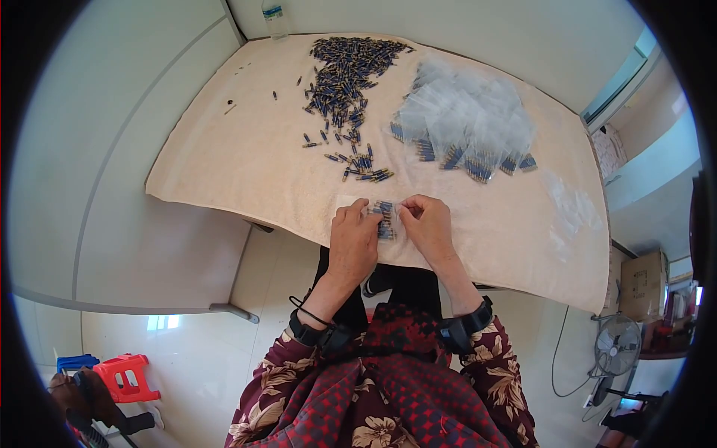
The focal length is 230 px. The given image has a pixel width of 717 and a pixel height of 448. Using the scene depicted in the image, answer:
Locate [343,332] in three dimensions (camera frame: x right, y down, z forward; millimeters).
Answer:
(-26, 170, 347)

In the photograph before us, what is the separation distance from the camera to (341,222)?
0.352 metres

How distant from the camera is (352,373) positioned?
10.66 inches

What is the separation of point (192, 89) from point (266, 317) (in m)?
1.100

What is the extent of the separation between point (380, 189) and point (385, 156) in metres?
0.071

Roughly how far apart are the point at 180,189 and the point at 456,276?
608 millimetres

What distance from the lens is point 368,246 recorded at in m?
0.344

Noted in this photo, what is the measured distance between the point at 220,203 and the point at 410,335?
497mm

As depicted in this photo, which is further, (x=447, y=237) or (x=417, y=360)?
(x=417, y=360)

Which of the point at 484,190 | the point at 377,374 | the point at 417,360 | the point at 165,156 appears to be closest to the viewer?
the point at 377,374

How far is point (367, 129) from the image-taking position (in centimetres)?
44.3

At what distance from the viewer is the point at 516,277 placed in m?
0.354

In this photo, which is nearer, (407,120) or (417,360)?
(417,360)

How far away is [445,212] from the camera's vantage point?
0.329 m

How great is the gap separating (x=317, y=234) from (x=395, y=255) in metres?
0.135

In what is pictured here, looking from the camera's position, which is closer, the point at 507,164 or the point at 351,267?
the point at 351,267

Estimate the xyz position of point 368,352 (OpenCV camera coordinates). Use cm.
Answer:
(1.9, 23.8, 39.5)

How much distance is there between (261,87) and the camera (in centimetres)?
50.4

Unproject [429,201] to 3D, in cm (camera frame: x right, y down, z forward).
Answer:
(10.5, -4.0, 33.1)

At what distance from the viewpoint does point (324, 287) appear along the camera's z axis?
0.337 m

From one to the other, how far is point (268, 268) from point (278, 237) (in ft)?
0.592

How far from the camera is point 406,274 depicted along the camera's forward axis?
62.7cm

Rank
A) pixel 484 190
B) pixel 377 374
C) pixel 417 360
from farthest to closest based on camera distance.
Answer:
pixel 484 190 → pixel 417 360 → pixel 377 374
